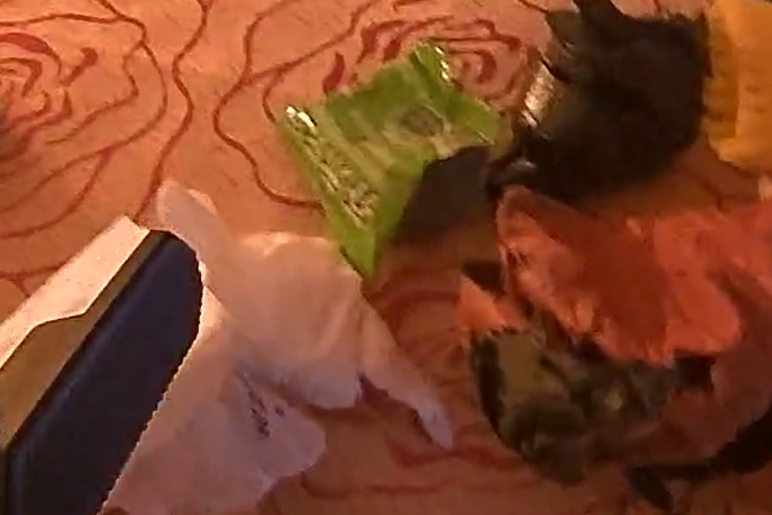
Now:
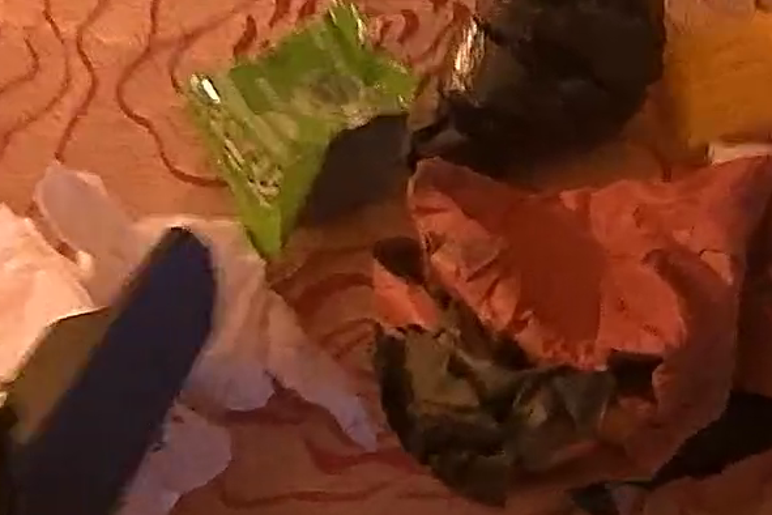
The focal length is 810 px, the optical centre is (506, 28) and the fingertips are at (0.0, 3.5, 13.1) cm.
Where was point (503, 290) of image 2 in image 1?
[584, 300]
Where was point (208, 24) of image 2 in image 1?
[299, 58]
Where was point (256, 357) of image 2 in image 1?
[351, 361]
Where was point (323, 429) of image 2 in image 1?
[404, 427]
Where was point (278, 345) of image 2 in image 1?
[371, 350]
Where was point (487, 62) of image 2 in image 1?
[556, 101]
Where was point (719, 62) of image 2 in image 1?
[767, 106]
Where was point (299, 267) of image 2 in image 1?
[387, 282]
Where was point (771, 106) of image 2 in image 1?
out of view
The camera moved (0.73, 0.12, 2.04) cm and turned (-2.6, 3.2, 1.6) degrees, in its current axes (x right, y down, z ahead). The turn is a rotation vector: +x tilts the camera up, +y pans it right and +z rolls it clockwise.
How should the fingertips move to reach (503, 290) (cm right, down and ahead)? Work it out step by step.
Same point in image 1: (584, 300)
Lens distortion: small
With the camera's turn undone = (584, 300) rotated by (2.6, -3.2, -1.6) degrees = (545, 257)
Parallax in x = 545 − 503 = 42 px
Pixels from centre = 545 − 506 = 39 px
Depth = (focal length × move right − pixels from centre × move ahead) ÷ parallax = (810 × 0.73 − 39 × 2.04) ÷ 42 = (591.3 − 79.56) ÷ 42 = 511.74 ÷ 42 = 12.2 cm
Right of the camera ≈ 0.0 cm
Down from the camera ≈ 4.1 cm
Offset = (right, down, depth) − fingertips = (0.0, 4.1, 12.2) − (0.0, 3.5, 13.1) = (0.0, 0.6, -0.9) cm
Between the fingers? yes
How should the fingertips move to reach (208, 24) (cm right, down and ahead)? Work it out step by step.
Same point in image 1: (299, 58)
Lens distortion: too large to triangulate
Estimated depth ≈ 21.9 cm
Right of the camera ≈ -8.5 cm
Down from the camera ≈ -0.1 cm
Offset = (right, down, depth) − fingertips = (-8.5, -0.1, 21.9) − (0.0, 3.5, 13.1) = (-8.5, -3.6, 8.8) cm
Between the fingers? no
